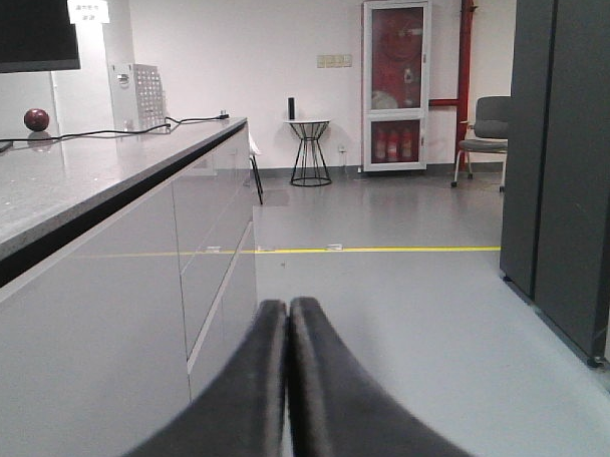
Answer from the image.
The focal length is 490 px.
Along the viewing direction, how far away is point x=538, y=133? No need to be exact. About 2.2 meters.
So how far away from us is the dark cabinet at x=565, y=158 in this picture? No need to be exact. About 2.0 meters.
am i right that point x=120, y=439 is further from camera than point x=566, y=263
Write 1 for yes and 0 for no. 0
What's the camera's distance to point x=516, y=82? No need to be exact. About 2.4 meters.
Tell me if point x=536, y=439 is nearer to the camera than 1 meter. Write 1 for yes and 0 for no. 0
